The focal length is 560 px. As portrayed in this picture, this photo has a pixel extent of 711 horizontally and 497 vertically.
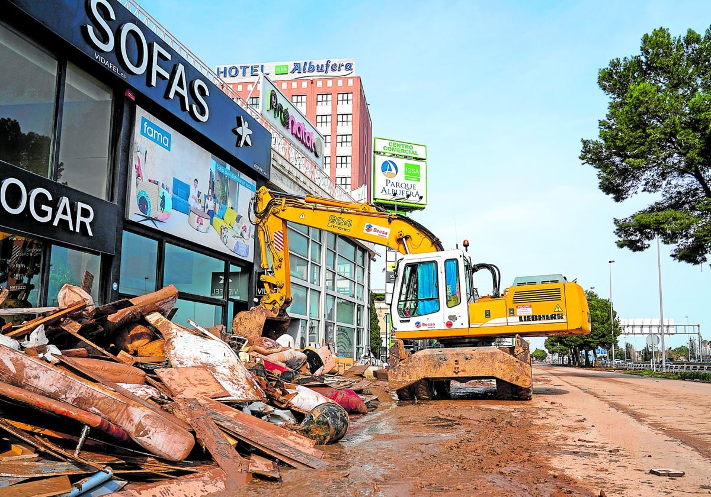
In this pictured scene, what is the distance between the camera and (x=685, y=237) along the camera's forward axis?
2286 cm

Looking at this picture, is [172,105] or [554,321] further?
[172,105]

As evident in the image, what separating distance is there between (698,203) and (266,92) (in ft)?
58.3

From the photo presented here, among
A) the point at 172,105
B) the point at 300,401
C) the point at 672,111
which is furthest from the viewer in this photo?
the point at 672,111

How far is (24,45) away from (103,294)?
5.10m

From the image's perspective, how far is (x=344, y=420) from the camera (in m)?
6.49

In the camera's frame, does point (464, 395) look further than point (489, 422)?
Yes

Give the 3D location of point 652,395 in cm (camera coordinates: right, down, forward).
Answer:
(725, 359, 1355)

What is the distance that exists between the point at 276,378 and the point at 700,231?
63.6 ft

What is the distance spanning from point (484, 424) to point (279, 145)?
52.1ft

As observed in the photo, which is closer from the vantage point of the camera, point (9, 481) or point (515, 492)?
point (9, 481)

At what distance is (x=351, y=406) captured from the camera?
9.03 meters

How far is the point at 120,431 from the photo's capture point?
4469 mm

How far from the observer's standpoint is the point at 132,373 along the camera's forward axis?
20.1 ft

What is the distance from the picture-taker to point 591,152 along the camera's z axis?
25.2 metres

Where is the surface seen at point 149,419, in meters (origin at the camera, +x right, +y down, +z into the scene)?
(-1.71, 1.42, 4.61)

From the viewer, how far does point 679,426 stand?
795 cm

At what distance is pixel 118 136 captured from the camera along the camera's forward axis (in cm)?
1276

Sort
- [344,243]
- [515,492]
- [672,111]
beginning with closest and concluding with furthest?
[515,492]
[672,111]
[344,243]

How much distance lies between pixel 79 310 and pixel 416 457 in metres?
4.71

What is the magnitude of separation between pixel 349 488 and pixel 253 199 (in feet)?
38.6

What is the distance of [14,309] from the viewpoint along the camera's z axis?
7559 mm

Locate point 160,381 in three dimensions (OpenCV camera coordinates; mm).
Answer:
(-2199, 1510, 6273)
